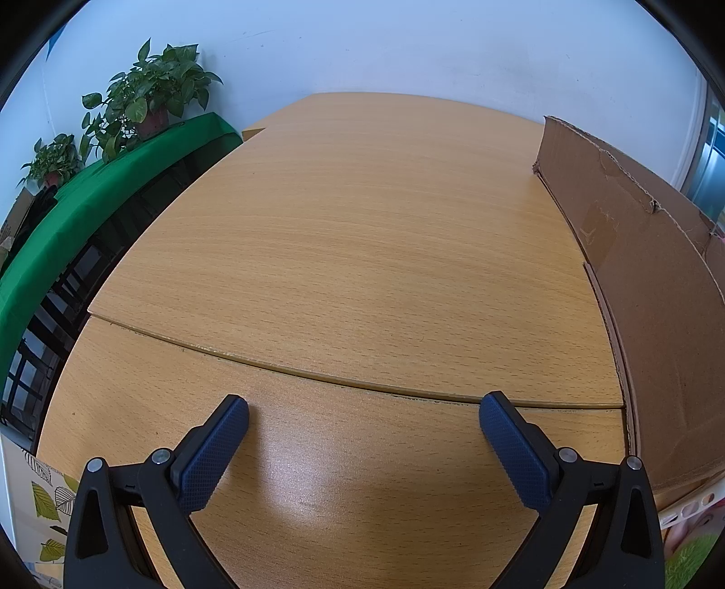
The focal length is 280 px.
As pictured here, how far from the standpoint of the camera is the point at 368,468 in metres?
0.099

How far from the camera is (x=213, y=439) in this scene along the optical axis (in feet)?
0.251

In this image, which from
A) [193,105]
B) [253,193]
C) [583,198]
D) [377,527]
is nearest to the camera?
[377,527]

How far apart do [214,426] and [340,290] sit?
96 mm

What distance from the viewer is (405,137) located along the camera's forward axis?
0.310m

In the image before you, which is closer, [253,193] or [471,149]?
[253,193]

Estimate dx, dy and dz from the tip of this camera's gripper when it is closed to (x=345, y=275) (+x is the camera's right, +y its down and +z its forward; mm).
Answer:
(-9, -57, 27)

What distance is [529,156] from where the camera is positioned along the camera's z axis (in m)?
0.303

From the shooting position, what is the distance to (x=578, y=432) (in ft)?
0.321

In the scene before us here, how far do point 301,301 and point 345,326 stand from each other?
30 millimetres

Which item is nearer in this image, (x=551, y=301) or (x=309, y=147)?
(x=551, y=301)

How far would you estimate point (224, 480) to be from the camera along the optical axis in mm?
93

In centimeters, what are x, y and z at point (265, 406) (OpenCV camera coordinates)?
(-4.3, 4.1, 11.4)

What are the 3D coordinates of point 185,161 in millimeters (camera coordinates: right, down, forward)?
(-641, -552, 746)

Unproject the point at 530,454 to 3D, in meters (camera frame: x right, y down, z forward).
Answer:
(0.051, 0.043, 0.066)

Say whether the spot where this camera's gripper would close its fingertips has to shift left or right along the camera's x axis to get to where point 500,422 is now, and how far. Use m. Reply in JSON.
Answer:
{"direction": "right", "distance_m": 0.051}

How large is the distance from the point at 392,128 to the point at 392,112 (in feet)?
0.425

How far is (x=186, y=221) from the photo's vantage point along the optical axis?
8.09 inches

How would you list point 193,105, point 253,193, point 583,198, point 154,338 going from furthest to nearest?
1. point 193,105
2. point 253,193
3. point 583,198
4. point 154,338

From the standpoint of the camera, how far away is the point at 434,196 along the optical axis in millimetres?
211

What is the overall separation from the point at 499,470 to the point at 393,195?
0.202 metres

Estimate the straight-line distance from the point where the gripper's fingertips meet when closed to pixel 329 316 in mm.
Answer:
39

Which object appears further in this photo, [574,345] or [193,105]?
[193,105]

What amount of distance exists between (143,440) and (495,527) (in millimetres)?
169

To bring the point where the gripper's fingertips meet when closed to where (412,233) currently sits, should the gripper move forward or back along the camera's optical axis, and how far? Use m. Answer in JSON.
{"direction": "forward", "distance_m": 0.049}

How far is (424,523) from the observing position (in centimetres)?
8.3

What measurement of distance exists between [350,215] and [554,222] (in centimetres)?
18.3
